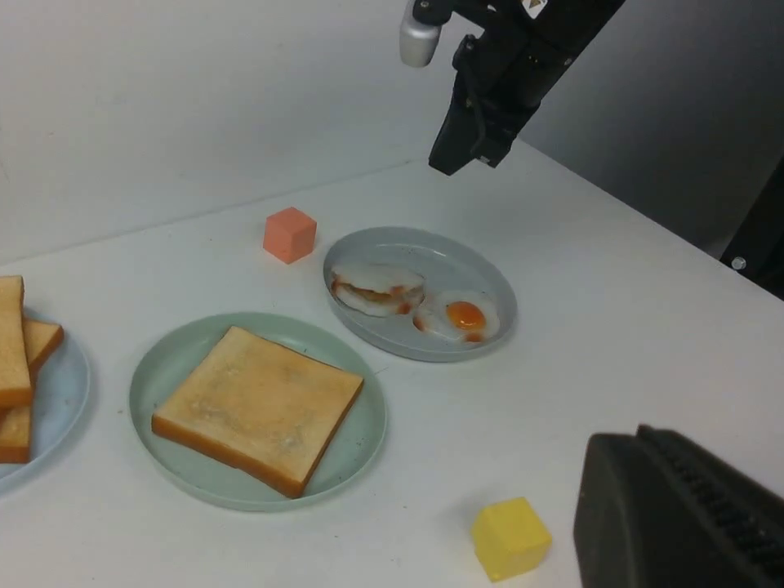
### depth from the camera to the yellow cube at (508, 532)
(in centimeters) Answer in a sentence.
The yellow cube at (508, 532) sits 47.9 cm from the camera.

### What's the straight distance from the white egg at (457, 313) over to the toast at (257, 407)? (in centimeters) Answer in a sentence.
Measured point to point, the white egg at (457, 313) and the toast at (257, 407) are 23.5 cm apart.

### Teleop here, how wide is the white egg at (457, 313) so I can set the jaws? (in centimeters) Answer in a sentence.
The real-world width of the white egg at (457, 313) is close to 8.5 cm.

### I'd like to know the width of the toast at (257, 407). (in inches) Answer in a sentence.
To fit around the toast at (257, 407), the fingers should spread 4.6 in.

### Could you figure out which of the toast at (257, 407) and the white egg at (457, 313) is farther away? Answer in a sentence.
Of the toast at (257, 407) and the white egg at (457, 313), the one farther from the camera is the white egg.

